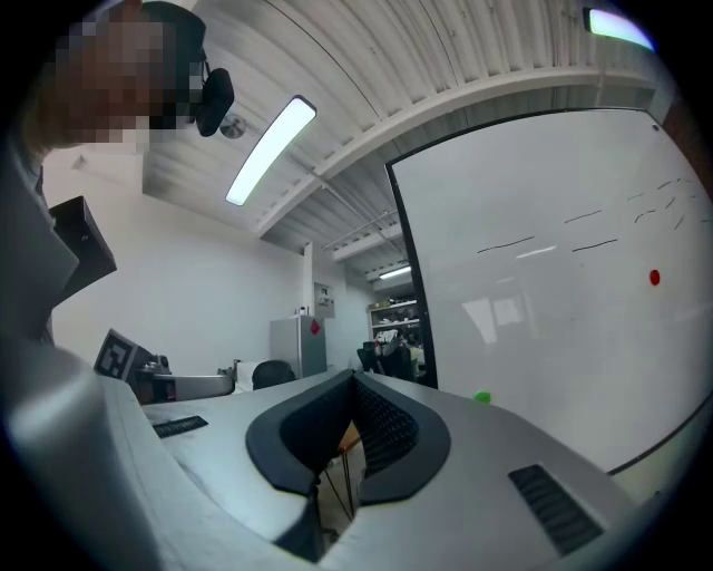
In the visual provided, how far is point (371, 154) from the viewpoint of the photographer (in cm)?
174.2

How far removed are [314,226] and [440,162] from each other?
2.930m

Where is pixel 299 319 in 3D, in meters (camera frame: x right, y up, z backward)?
(-0.736, -0.461, -2.179)

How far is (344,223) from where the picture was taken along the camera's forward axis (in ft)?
10.034

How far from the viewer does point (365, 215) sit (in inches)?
108.80

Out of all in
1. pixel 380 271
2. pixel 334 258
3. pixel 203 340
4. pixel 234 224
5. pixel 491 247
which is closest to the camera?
pixel 491 247

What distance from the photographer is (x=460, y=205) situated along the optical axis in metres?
0.357

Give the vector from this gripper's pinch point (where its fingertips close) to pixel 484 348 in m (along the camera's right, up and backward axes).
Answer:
(0.265, -0.073, -0.169)

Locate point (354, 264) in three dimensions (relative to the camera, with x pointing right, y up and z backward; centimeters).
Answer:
(2.2, 58.8, -484.0)

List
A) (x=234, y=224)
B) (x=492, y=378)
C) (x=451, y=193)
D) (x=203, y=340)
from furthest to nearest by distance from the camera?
(x=234, y=224)
(x=203, y=340)
(x=451, y=193)
(x=492, y=378)

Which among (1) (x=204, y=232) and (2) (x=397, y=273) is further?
(2) (x=397, y=273)

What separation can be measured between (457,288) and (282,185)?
251.6cm

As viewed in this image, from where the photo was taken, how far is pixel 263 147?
1090 mm

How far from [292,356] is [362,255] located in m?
3.033

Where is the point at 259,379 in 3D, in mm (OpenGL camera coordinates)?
(-652, -649, -981)

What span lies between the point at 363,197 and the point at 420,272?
2.436 m

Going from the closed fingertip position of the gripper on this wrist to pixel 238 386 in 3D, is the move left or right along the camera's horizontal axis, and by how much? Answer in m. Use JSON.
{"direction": "left", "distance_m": 1.321}

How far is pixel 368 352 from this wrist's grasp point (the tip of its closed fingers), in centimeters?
347.7

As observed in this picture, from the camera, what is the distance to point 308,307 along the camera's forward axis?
2.881m

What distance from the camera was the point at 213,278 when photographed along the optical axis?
2042 mm

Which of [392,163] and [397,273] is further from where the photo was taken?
[397,273]

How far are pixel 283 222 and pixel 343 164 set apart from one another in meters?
1.672

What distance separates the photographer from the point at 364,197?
243.6 cm

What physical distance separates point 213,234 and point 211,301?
106.5 centimetres

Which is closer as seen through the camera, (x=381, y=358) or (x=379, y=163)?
(x=379, y=163)

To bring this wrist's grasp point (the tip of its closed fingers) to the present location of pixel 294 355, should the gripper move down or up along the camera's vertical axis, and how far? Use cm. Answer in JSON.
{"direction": "down", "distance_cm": 88.2}

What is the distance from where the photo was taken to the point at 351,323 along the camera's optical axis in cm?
396.0
